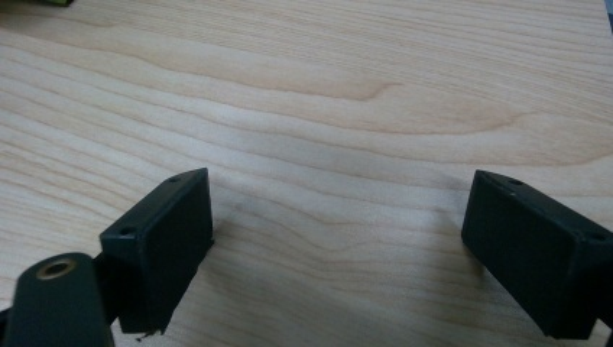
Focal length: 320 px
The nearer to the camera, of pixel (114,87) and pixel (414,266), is pixel (414,266).
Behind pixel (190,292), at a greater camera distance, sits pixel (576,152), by 0.021 meters.
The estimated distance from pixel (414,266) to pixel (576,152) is 0.077 meters.
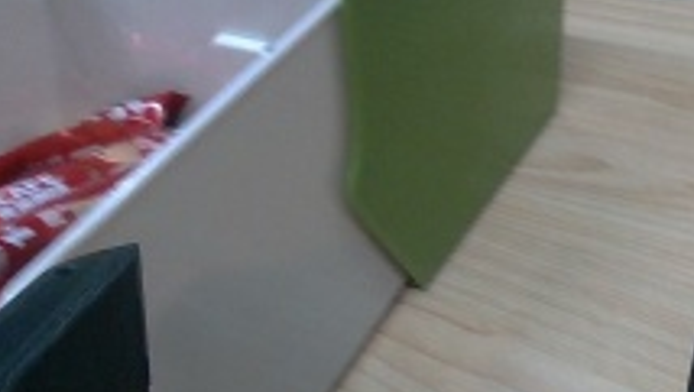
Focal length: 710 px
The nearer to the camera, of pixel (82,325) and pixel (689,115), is pixel (82,325).
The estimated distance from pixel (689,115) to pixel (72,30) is 0.242 meters.
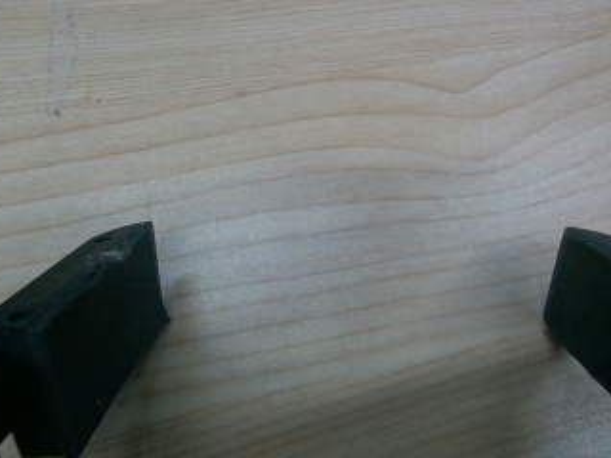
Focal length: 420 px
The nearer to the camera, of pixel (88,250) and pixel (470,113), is pixel (88,250).
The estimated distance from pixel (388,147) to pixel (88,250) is 0.083 meters.
